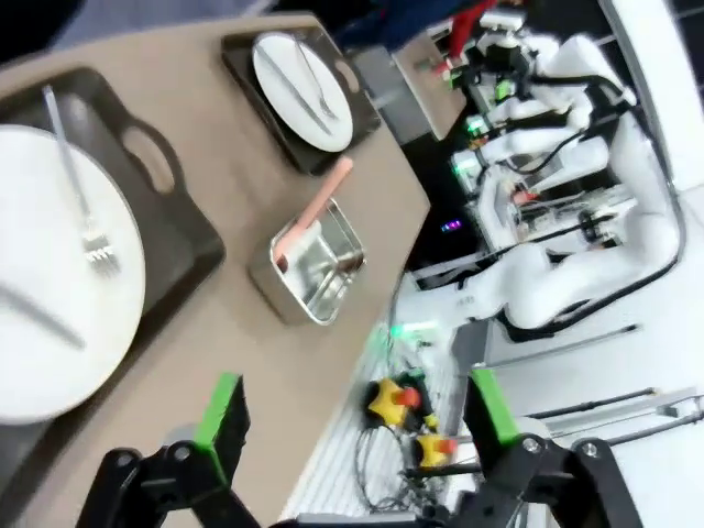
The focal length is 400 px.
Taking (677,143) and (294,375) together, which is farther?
(677,143)

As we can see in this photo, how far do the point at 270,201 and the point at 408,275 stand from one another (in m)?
0.66

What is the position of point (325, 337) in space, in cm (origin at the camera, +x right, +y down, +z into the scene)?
(-3.7, 9.6, 56.6)

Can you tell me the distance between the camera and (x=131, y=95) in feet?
1.31

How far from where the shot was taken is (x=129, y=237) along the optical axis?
342mm

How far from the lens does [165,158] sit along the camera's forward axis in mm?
423

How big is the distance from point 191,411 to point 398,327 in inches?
27.57

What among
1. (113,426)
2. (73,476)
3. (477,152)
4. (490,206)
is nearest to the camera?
(73,476)

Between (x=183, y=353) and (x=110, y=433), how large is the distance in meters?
0.12

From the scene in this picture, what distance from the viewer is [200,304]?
0.42m

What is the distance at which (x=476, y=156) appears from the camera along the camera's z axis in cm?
189.7

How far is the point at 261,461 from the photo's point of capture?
0.41m

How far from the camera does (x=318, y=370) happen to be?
535 mm

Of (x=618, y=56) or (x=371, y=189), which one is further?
(x=618, y=56)

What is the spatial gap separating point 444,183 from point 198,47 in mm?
1504

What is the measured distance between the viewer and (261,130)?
58.2 centimetres

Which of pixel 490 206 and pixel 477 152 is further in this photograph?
pixel 490 206

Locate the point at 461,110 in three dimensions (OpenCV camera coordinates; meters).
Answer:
(0.723, -1.041, 2.402)

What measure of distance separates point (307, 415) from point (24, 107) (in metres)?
0.49

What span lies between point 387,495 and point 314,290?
0.54 m

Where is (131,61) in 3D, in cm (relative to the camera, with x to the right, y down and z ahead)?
(-28.0, -26.7, 40.7)

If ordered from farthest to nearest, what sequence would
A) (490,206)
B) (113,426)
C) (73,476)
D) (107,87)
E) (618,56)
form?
(618,56)
(490,206)
(107,87)
(113,426)
(73,476)

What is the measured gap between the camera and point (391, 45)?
5.268ft
